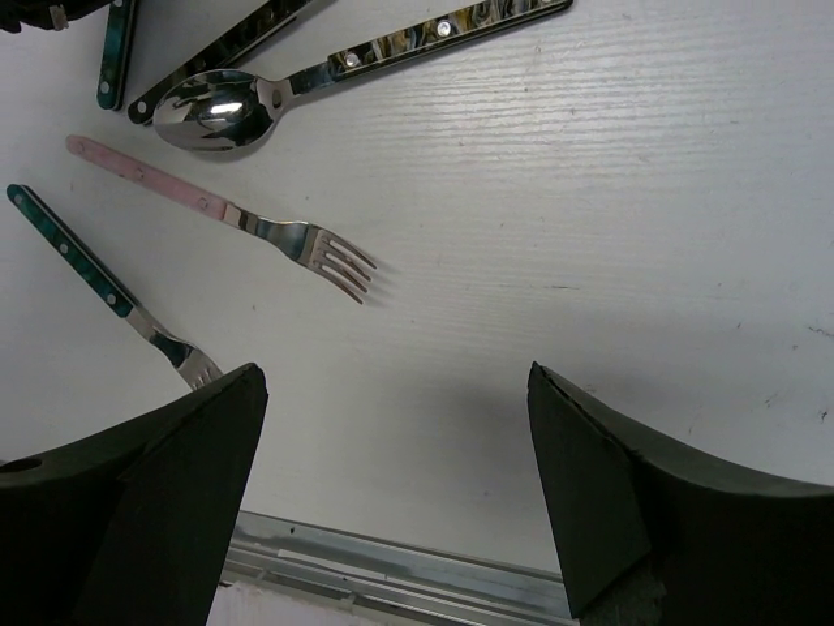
### Still short of the teal handle near (24, 198) after the jaws advance 400 millimeters straight ahead?
Nope

### How far should you strafe to line up with the spoon near (222, 110) in millimeters?
Left 93 millimeters

### Would a 300 millimeters advance of the TCP along its approach vector fall short of the spoon near (222, 110)?
Nope

### am i left of the teal handle near (24, 198)
Nope

